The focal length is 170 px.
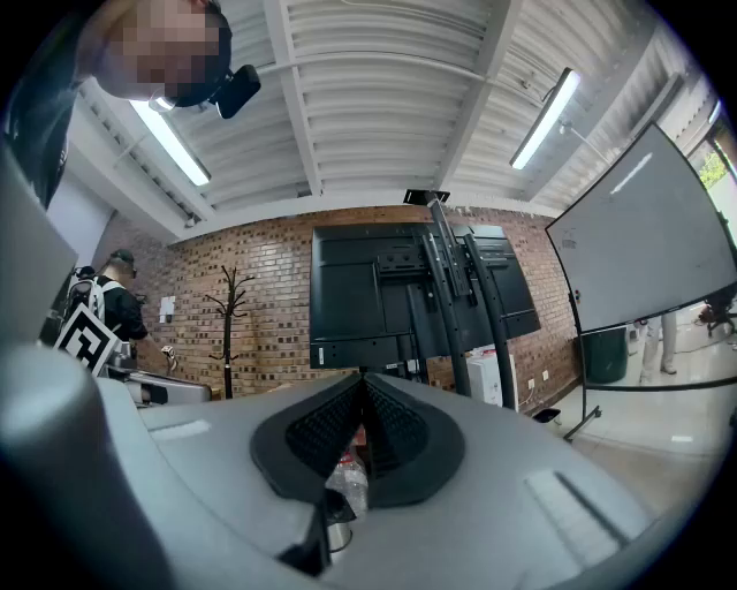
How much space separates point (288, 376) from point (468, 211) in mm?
2418

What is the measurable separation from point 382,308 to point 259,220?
1.728 meters

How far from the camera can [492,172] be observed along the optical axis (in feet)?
5.486

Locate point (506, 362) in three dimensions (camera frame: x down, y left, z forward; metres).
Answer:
(0.264, -0.513, 0.517)

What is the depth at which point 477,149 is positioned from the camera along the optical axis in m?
1.396

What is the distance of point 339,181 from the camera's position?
178.3cm

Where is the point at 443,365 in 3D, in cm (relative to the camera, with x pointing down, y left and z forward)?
(58.1, -59.5, 122.9)

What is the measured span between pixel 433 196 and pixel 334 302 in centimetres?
71.7

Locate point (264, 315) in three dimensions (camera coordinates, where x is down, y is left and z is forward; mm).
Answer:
(199, 851, 1313)

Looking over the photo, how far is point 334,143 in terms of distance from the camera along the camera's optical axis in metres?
1.343

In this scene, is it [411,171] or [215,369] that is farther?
[411,171]

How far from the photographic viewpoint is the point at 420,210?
5.617ft

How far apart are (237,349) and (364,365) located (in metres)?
1.263

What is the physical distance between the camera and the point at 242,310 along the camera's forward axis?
4.318 ft

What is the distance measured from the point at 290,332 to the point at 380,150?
1889mm

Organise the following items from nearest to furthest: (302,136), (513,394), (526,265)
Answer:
1. (513,394)
2. (302,136)
3. (526,265)

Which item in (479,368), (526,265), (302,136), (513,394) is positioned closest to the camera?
(513,394)

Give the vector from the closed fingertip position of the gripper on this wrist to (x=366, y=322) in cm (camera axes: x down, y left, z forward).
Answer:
(6.6, -0.5, 55.7)

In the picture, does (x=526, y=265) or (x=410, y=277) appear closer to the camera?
(x=410, y=277)

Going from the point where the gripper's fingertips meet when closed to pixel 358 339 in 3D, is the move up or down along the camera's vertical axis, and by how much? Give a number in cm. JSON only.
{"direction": "down", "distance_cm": 12.6}

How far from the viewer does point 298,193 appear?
180.0 cm

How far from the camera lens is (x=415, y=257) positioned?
68.3cm

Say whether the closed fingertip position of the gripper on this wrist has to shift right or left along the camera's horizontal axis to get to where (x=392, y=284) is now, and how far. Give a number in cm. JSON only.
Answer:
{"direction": "right", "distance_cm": 11.1}

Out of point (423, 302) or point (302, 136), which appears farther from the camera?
point (302, 136)

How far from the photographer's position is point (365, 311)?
0.677 metres

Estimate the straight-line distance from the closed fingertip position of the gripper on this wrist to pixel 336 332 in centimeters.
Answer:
56.0

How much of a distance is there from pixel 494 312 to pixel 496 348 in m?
0.137
